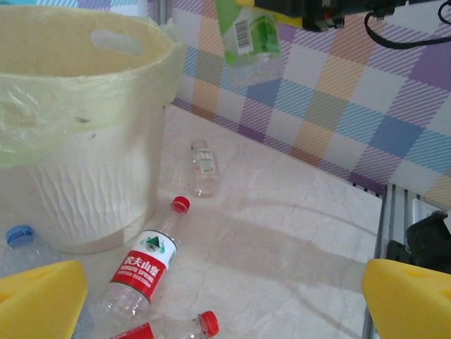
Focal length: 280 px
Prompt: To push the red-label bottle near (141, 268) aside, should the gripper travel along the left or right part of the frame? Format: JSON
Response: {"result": "left"}

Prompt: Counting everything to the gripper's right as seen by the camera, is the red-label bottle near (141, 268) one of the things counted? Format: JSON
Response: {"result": "no"}

